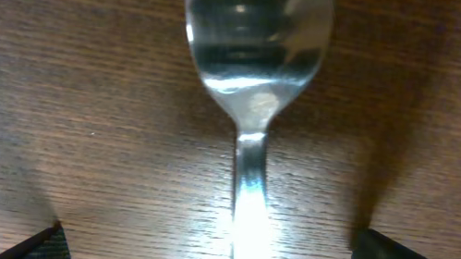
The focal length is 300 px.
in-plane offset from the gripper axis to the shiny metal spoon seen at 260,8 - 1.1cm to the right; 6.9cm up
the shiny metal spoon seen at 260,8 depth (from camera) - 6.4cm
